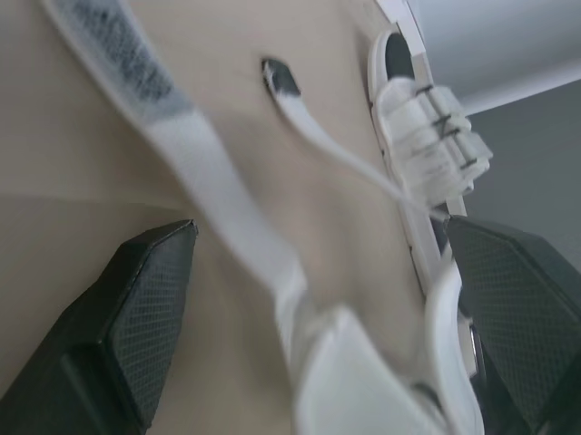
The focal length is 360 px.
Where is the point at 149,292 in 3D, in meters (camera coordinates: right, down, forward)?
(-0.028, 0.015, 0.069)

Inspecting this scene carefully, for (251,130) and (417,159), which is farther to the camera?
(417,159)

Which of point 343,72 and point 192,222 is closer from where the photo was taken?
point 192,222

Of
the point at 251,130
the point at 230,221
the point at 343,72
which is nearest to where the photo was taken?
the point at 230,221

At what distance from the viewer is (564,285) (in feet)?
0.202

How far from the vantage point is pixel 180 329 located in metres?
0.081

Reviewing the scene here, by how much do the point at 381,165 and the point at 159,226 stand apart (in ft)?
0.727

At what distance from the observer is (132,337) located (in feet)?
0.207

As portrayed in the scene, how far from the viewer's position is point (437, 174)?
273 millimetres

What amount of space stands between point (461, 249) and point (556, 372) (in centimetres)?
3.7

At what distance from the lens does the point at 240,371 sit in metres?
0.090

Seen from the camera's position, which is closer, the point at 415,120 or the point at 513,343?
the point at 513,343

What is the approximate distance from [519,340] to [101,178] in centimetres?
9.7

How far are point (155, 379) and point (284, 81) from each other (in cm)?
12.9

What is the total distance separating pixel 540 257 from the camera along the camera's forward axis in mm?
68

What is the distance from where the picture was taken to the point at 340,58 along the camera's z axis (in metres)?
0.257

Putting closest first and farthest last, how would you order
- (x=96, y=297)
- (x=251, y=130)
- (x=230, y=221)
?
(x=96, y=297), (x=230, y=221), (x=251, y=130)

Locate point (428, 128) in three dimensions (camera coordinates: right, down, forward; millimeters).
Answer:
(105, -68, 277)

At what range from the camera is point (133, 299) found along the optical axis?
6.4cm

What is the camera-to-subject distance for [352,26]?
11.93 inches

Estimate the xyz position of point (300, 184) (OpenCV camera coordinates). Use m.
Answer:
(0.004, -0.013, 0.152)

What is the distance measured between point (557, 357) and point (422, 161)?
0.765ft

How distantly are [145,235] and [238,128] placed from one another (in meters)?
0.063
